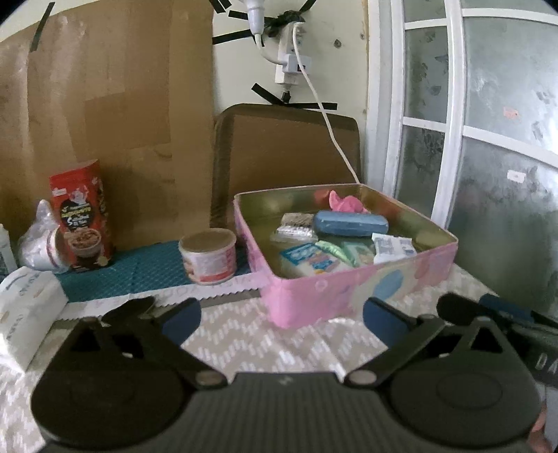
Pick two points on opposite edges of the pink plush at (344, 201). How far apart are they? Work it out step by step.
True span ≈ 6.9 cm
Endpoints: (329, 200), (361, 203)
Span in the image = sqrt((361 - 329)^2 + (203 - 200)^2) = 32 px
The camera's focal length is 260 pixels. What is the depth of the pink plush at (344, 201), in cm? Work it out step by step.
Depth = focal length * true span / span in the image = 260 * 6.9 / 32 = 56.1 cm
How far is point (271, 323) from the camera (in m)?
0.29
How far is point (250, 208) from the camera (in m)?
0.52
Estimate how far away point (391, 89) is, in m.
0.56
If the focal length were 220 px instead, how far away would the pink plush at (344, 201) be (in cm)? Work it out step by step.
Depth = focal length * true span / span in the image = 220 * 6.9 / 32 = 47.4 cm
